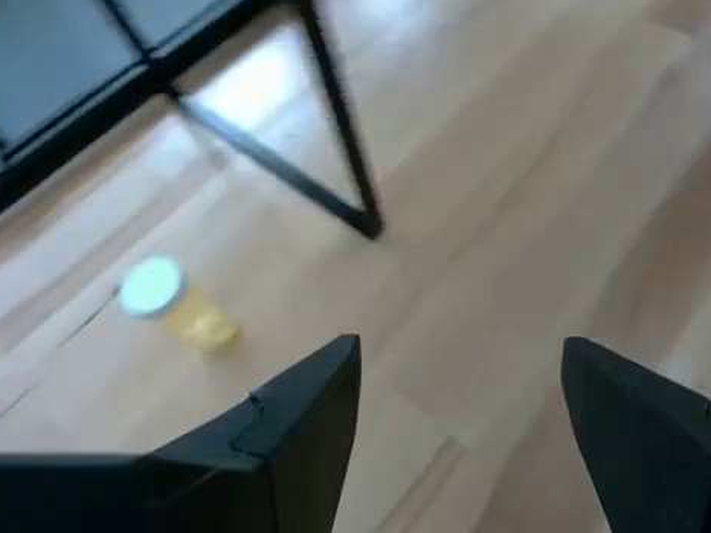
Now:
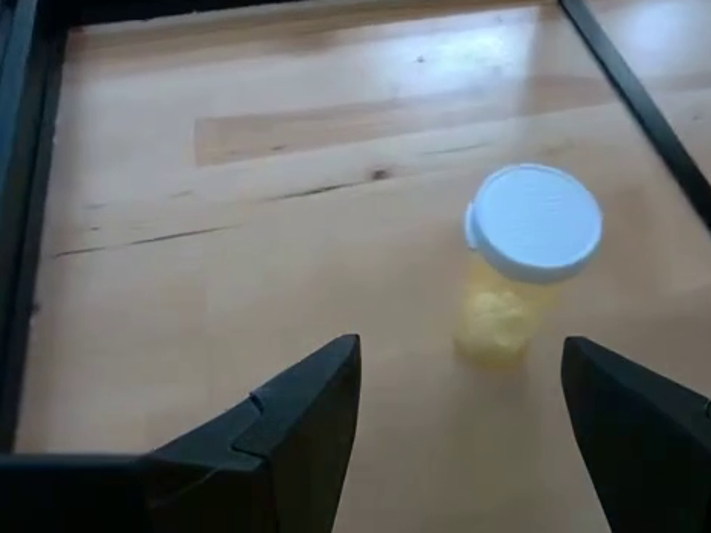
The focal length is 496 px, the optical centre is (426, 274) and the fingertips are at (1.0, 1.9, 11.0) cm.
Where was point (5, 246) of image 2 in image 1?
out of view
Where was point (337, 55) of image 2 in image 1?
[55, 230]
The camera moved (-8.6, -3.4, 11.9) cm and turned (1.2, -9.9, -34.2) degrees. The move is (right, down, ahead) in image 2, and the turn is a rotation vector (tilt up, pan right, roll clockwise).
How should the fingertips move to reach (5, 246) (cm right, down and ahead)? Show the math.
Same point in image 1: out of view, so can't triangulate
Estimated depth ≈ 15.3 cm
Right of the camera ≈ -13.2 cm
Down from the camera ≈ -0.9 cm
From the fingertips = (right, down, depth) - fingertips = (-13.2, -0.9, 15.3) - (1.0, 1.9, 11.0) = (-14.2, -2.8, 4.3) cm
Would the fingertips close on that exact spot? no
